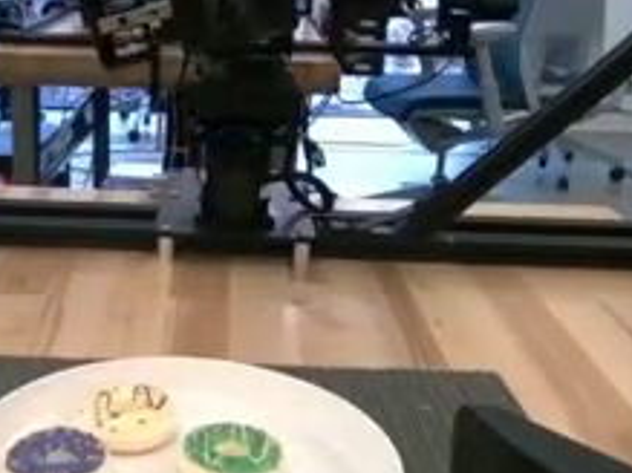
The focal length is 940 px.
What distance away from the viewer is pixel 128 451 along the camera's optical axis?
435 mm

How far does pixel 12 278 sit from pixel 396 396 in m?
0.302

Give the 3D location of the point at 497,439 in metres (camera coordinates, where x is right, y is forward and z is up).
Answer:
(0.018, 0.100, -0.021)

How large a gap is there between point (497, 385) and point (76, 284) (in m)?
0.299

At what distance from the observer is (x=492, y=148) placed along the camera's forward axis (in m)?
0.769

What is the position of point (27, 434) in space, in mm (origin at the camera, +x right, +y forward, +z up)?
(-134, 417, -92)

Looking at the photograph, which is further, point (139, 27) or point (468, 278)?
point (468, 278)

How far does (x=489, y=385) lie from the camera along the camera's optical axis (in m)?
0.572

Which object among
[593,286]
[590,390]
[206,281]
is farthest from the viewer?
[593,286]

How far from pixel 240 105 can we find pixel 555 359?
278 mm

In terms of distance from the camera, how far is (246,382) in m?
0.502

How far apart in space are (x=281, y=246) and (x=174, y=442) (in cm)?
32.2

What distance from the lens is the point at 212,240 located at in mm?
749

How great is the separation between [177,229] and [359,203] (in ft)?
0.579

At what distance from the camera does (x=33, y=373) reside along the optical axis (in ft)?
1.725

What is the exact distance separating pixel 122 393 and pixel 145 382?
31 mm

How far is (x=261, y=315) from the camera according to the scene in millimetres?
646

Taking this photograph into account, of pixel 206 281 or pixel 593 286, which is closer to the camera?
pixel 206 281

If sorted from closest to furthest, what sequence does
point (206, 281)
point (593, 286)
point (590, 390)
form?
point (590, 390), point (206, 281), point (593, 286)

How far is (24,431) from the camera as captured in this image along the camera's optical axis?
434 mm

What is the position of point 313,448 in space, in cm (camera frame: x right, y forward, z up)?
(-0.3, 46.6, -10.5)

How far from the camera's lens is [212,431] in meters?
0.437
